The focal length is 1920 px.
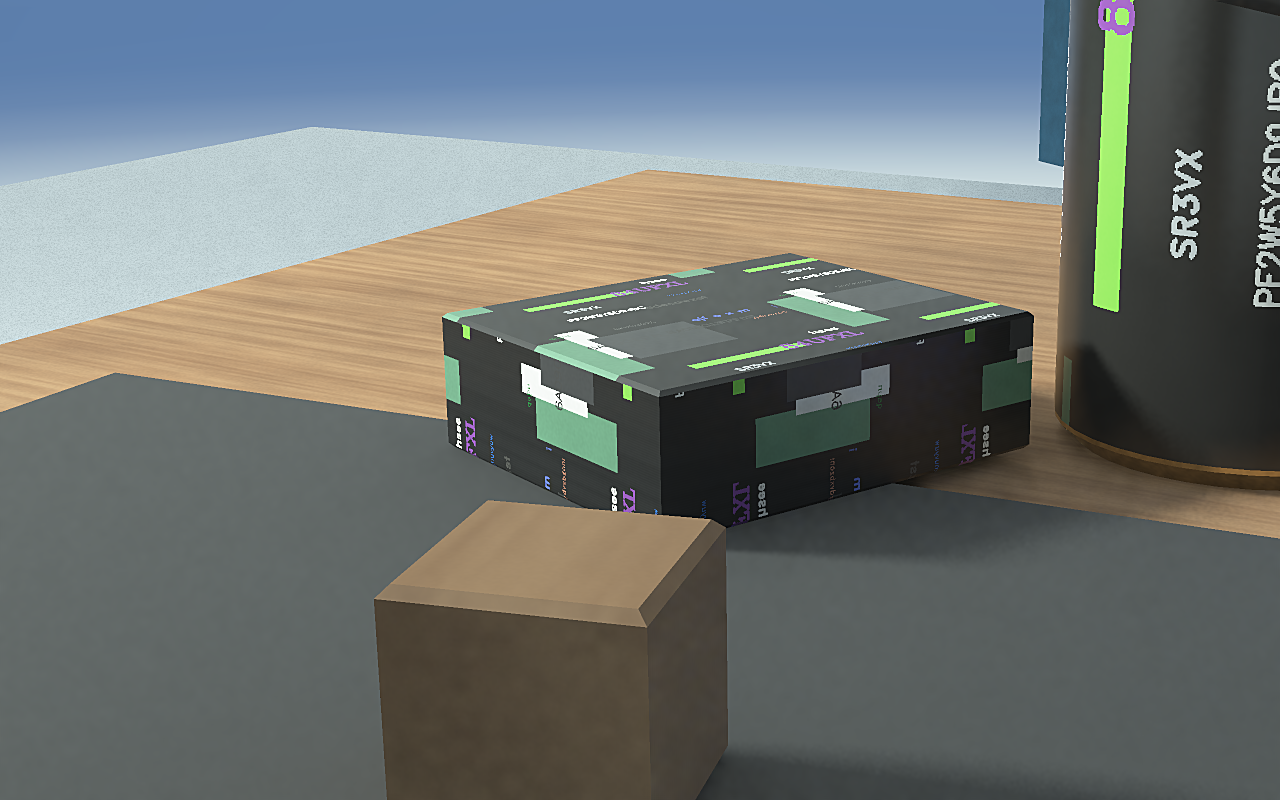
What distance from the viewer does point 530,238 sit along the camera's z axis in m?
0.58

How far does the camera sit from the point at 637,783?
0.699 ft

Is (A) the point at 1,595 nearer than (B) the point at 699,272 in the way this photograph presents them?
Yes

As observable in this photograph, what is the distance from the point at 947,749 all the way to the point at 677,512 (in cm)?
8.4

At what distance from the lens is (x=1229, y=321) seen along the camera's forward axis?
0.34 metres

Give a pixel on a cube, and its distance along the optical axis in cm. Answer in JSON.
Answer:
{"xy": [556, 658], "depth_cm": 21.2}

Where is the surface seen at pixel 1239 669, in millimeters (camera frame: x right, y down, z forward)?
(83, 38, 267)

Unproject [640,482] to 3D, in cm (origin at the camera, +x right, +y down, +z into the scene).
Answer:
(0.0, 1.4, 32.0)

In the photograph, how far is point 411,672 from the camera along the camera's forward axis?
0.716 ft

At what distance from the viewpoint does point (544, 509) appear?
24.1 centimetres

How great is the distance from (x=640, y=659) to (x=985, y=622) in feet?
0.30

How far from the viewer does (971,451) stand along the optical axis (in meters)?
0.36

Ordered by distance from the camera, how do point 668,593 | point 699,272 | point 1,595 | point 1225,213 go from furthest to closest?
point 699,272 → point 1225,213 → point 1,595 → point 668,593

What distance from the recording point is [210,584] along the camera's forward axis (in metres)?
0.31

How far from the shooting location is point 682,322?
0.36 metres

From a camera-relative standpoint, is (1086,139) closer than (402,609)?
No

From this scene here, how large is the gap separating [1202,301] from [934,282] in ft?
0.58

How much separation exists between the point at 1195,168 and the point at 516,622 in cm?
17.5
